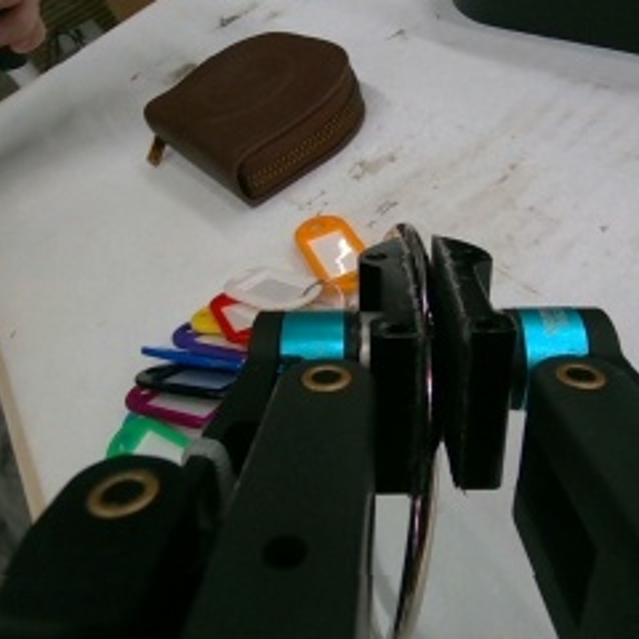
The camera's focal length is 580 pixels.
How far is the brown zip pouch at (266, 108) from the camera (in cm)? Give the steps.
Actual size ≈ 8.6 cm
Opposite edges: (191, 159), (346, 56)
Apparent size = √((346 - 191)² + (159 - 56)²) = 186 px
Depth = focal length · actual size / apparent size = 580 · 8.6 / 186 = 26.8 cm
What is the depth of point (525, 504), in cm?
8.2
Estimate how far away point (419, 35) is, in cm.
31.1
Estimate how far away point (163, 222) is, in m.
0.280
